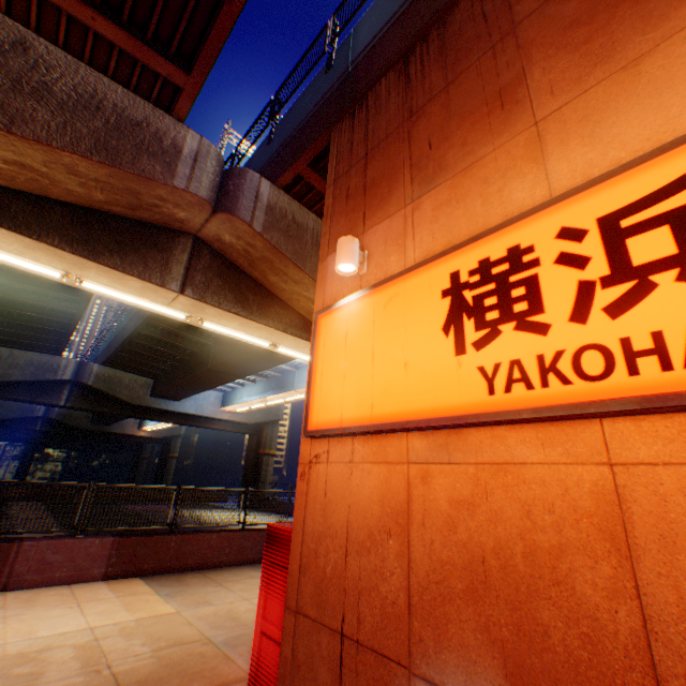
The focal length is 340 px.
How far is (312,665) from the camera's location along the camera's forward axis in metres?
3.27

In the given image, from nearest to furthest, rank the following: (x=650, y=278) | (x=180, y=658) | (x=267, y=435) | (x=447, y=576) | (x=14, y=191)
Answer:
(x=650, y=278) < (x=447, y=576) < (x=180, y=658) < (x=14, y=191) < (x=267, y=435)

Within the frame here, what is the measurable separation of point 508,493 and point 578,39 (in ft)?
13.2

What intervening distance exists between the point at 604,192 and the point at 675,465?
180 cm

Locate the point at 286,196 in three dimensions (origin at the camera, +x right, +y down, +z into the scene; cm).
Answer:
(-138, -358, 839)

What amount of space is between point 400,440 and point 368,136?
4.75 m

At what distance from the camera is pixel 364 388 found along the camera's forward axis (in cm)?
357

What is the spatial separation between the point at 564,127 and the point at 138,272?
7311 mm

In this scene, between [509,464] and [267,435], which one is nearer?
[509,464]

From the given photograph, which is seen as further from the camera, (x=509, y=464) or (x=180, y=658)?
(x=180, y=658)

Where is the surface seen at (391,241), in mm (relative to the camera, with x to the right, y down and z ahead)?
(606, -1259, 4262)

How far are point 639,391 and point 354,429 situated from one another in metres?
2.30

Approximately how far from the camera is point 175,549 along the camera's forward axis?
31.8 feet

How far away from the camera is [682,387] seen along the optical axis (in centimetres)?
182

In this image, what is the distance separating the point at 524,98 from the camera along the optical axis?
3393mm

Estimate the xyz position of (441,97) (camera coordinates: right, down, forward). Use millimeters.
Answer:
(1253, -3143, 4383)

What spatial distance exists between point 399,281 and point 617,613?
9.62ft

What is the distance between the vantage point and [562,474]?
7.40ft

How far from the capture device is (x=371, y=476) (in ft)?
11.2

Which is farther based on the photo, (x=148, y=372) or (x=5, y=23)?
(x=148, y=372)

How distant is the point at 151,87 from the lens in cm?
669

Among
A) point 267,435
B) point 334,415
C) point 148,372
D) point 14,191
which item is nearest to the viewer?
point 334,415

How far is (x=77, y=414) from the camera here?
4256 cm
